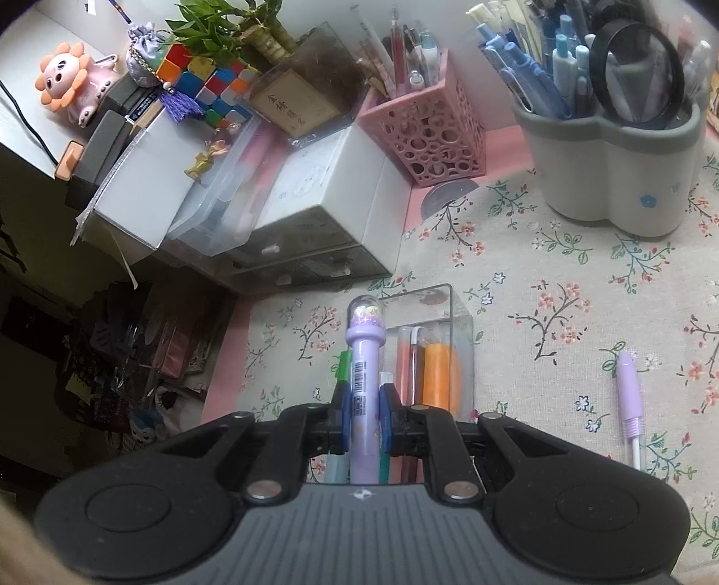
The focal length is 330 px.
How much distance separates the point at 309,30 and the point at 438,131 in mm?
144

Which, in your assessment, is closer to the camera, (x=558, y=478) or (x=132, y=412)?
(x=558, y=478)

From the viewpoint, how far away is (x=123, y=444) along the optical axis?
1345mm

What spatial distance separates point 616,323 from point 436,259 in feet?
0.47

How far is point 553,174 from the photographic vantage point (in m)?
0.17

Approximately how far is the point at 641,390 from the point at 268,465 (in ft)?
0.62

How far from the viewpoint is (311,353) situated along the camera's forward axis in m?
0.29

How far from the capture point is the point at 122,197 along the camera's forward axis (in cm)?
20.1

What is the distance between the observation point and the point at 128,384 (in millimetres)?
519

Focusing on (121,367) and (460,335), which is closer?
(460,335)

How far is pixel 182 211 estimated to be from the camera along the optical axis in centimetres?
23.5

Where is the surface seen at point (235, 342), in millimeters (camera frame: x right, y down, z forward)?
(-151, 36, 379)

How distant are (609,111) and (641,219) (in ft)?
0.24

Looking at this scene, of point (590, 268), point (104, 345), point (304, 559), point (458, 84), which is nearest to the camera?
point (304, 559)

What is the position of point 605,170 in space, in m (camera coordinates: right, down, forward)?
(0.139, -0.081, 0.141)

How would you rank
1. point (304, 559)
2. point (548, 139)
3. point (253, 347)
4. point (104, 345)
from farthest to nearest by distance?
point (104, 345) → point (253, 347) → point (548, 139) → point (304, 559)

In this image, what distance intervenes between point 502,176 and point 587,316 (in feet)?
0.41

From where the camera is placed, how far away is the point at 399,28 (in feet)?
0.52

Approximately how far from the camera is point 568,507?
1.80 inches

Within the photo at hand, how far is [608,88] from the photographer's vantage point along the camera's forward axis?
0.10 meters

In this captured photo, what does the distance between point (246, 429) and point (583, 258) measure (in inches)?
8.54

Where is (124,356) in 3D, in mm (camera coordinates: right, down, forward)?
(-495, 92, 568)

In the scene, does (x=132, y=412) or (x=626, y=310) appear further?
(x=132, y=412)
